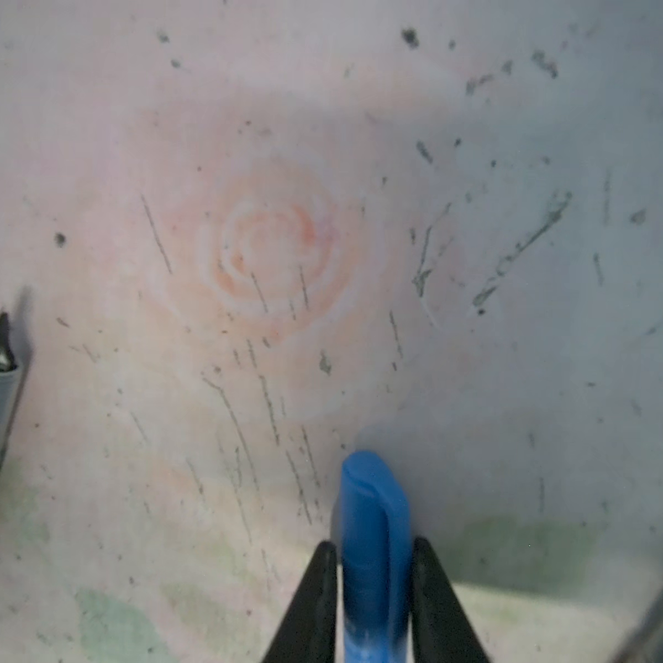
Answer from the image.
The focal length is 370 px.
fingertips to the blue cap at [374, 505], full move in tool frame pls
In cm, please. Count left and down and forward as positive. Answer: (-0.2, -1.8, -0.1)
